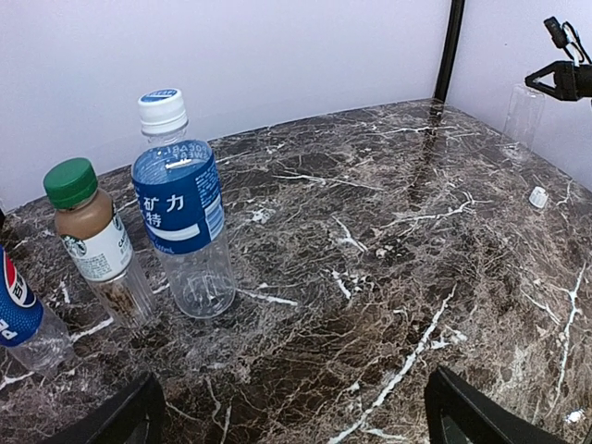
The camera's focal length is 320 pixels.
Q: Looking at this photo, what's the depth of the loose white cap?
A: about 17.4 inches
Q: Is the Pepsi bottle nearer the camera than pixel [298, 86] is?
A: yes
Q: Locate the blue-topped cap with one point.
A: [162, 108]
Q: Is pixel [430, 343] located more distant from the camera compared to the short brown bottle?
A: yes
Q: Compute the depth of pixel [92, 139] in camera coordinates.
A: about 18.6 inches
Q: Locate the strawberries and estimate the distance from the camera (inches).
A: I'd need a view that shows the strawberries, and this one doesn't.
